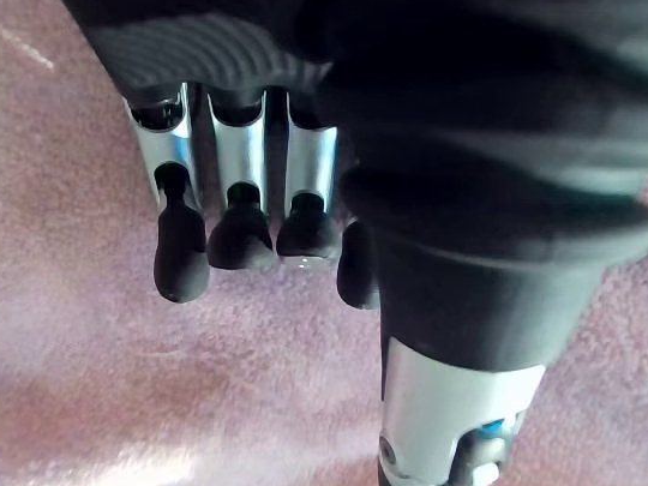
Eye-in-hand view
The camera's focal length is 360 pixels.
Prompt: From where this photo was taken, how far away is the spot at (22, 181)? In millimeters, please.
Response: about 133 mm

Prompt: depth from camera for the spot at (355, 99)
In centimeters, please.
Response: about 5.2 cm

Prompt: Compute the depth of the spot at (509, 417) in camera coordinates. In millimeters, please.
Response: about 66 mm

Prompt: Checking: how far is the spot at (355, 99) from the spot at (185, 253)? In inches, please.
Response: about 3.6 in

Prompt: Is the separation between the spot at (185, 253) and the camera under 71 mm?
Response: no

